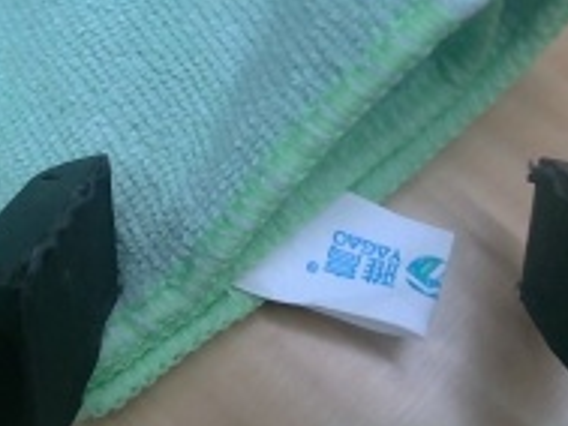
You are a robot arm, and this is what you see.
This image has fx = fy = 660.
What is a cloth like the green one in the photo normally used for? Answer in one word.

Cleaning

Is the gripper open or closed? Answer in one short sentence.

The gripper is open.

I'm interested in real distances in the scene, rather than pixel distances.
Give an estimate of the distance between the spot at pixel (329, 178) and the spot at pixel (473, 421). Roughly is fine.

5cm

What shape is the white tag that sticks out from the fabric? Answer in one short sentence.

The tag is roughly rectangular.

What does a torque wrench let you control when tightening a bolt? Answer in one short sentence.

It lets you control how much torque is applied to the bolt.

